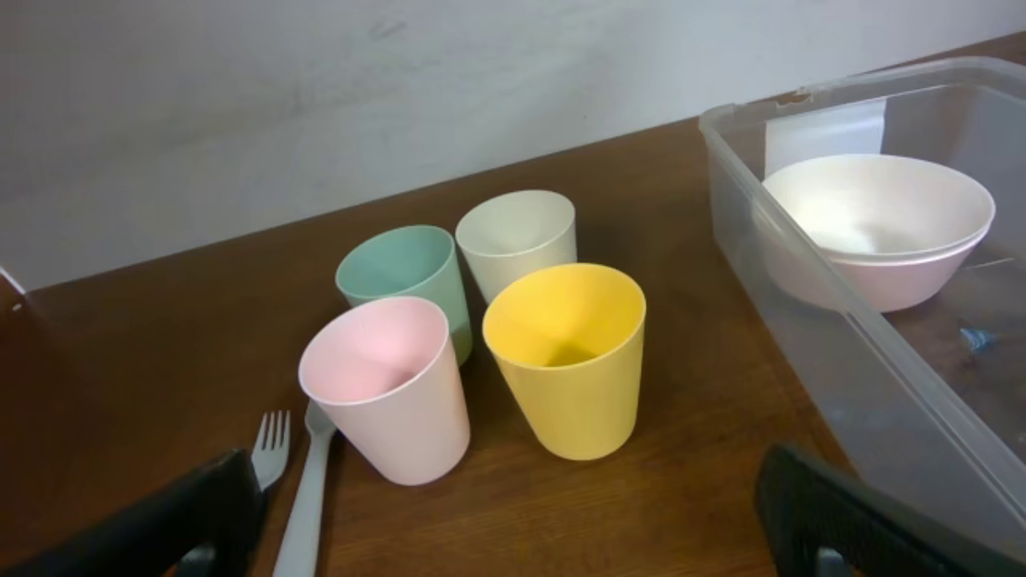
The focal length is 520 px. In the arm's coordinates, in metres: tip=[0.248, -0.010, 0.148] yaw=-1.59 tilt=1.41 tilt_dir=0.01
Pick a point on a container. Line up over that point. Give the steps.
Container: at (909, 374)
Where the gripper would land: below the picture
Error right in the picture ≈ 0.122 m
Error up in the picture ≈ 0.067 m
Picture right, in the arm's axes = (cos(yaw), sin(yaw)) = (cos(-1.59), sin(-1.59)) = (-0.019, -1.000)
Picture up, in the arm's axes = (-sin(yaw), cos(yaw)) = (1.000, -0.019)
Move = error right * picture right + error up * picture up = 0.122 * (-0.019, -1.000) + 0.067 * (1.000, -0.019) = (0.065, -0.123) m
Goal = tip + move = (0.248, -0.010) + (0.065, -0.123) = (0.313, -0.133) m
Length of the move = sqrt(0.065^2 + (-0.123)^2) = 0.139 m
Already lined up (within 0.02 m)? 0.139 >= 0.02, so no
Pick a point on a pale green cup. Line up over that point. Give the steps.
Pale green cup: at (404, 265)
Where the gripper would land: below the picture
Error right in the picture ≈ -0.100 m
Error up in the picture ≈ 0.250 m
Picture right, in the arm's axes = (cos(yaw), sin(yaw)) = (cos(-1.59), sin(-1.59)) = (-0.019, -1.000)
Picture up, in the arm's axes = (-sin(yaw), cos(yaw)) = (1.000, -0.019)
Move = error right * picture right + error up * picture up = -0.100 * (-0.019, -1.000) + 0.250 * (1.000, -0.019) = (0.252, 0.095) m
Goal = tip + move = (0.248, -0.010) + (0.252, 0.095) = (0.500, 0.085) m
Length of the move = sqrt(0.252^2 + 0.095^2) = 0.269 m
Already lined up (within 0.02 m)? 0.269 >= 0.02, so no
